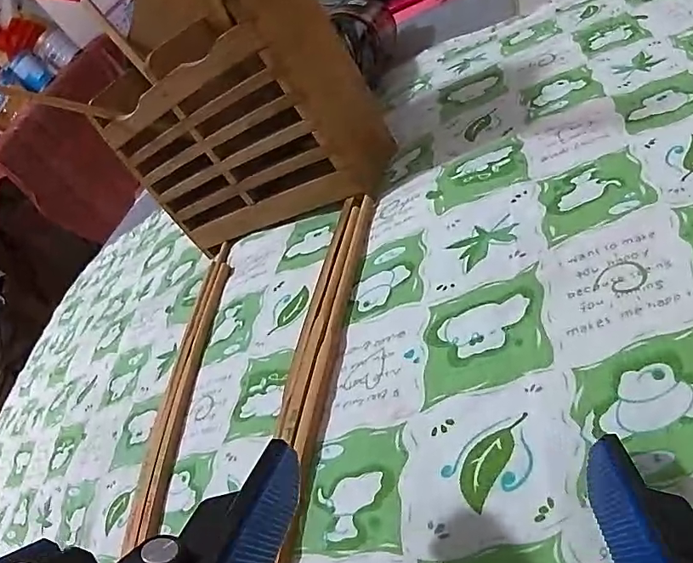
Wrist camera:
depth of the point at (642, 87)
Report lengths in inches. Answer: Roughly 8.0 in.
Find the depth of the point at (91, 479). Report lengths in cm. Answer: The depth is 25.3 cm.
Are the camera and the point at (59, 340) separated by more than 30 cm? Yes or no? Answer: Yes.
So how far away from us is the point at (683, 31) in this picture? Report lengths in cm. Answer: It's 21.8 cm away.
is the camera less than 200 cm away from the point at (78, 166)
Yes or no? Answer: Yes.
